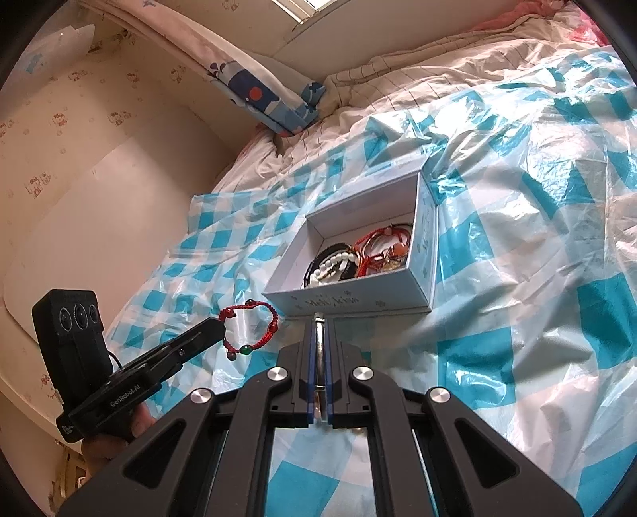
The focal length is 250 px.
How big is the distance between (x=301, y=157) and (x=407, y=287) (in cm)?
66.9

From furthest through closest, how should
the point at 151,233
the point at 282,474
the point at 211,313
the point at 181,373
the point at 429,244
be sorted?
the point at 151,233
the point at 211,313
the point at 181,373
the point at 429,244
the point at 282,474

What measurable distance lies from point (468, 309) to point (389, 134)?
1.299 ft

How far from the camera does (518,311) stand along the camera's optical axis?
120mm

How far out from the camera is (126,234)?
2.424 ft

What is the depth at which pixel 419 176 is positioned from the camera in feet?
0.741

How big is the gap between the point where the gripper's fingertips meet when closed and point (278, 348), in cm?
15.4

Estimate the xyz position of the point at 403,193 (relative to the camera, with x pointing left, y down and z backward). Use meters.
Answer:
(-0.095, -0.084, -0.258)

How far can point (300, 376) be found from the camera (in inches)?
3.12

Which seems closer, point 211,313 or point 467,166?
point 467,166

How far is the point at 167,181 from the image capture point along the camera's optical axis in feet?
2.968

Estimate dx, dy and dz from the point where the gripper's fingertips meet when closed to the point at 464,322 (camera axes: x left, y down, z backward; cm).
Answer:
(-10.1, 0.3, -2.0)

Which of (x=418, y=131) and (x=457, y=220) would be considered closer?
(x=457, y=220)

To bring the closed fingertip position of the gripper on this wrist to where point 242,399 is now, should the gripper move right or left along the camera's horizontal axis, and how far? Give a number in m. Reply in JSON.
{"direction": "left", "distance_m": 0.025}

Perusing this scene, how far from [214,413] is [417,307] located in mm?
166

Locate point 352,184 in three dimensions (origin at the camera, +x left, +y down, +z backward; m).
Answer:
(-0.060, -0.153, -0.433)

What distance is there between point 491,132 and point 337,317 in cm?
30.5

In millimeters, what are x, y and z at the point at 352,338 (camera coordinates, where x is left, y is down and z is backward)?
(-29, 64, -213)

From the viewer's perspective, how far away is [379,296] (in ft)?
0.628

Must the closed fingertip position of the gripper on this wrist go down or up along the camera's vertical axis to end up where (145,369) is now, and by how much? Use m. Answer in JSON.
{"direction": "down", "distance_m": 0.028}

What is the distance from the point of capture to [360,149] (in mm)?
470

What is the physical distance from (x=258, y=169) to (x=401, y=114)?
1.695ft

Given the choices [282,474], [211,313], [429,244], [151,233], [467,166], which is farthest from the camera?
[151,233]

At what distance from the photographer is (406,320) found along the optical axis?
185 millimetres

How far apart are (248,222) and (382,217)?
42.3 centimetres

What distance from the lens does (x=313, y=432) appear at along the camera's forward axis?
16.9 cm

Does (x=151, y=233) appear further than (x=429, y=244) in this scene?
Yes
